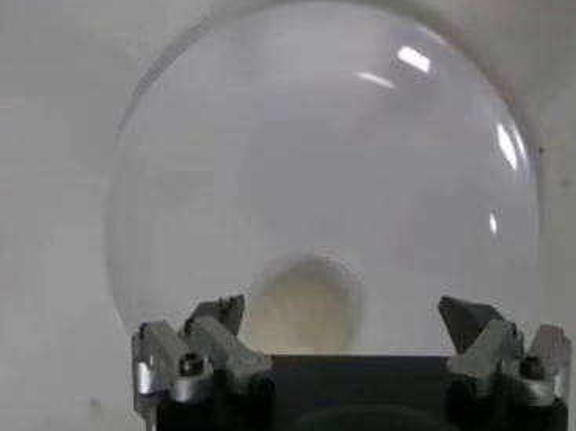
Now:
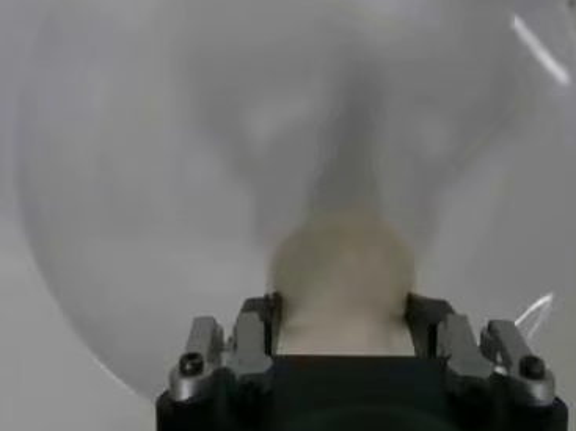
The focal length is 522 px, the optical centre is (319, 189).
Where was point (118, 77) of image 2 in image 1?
[190, 158]
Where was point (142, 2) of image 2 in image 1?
[217, 110]
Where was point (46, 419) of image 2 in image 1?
[85, 385]
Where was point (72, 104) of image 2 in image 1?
[155, 171]
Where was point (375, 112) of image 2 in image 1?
[365, 214]
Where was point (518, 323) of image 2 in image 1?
hidden
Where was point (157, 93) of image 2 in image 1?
[214, 173]
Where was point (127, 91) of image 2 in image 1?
[194, 168]
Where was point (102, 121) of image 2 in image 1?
[172, 186]
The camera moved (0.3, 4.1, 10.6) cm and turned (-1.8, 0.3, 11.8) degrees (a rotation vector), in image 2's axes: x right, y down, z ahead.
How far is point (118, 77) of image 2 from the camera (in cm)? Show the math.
Match in image 1: (190, 158)
Lens distortion: small
Without the rotation = (190, 158) rotated by (1.8, -0.3, -11.8) degrees = (182, 169)
Disparity in y = 169 − 77 = 92 px
Pixels from centre = 169 − 189 = -20 px
Depth = (focal length × move down − pixels from centre × move ahead) ÷ disparity = (522 × 4.1 − (-20) × 10.6) ÷ 92 = (2140.2 − (-212)) ÷ 92 = 2352.2 ÷ 92 = 25.6 cm
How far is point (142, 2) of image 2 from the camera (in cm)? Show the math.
Match in image 1: (217, 110)
Lens distortion: small
Without the rotation = (217, 110) rotated by (1.8, -0.3, -11.8) degrees = (198, 116)
Disparity in y = 116 − 2 = 114 px
Pixels from centre = 116 − 189 = -73 px
Depth = (focal length × move down − pixels from centre × move ahead) ÷ disparity = (522 × 4.1 − (-73) × 10.6) ÷ 114 = (2140.2 − (-773.8)) ÷ 114 = 2914 ÷ 114 = 25.6 cm
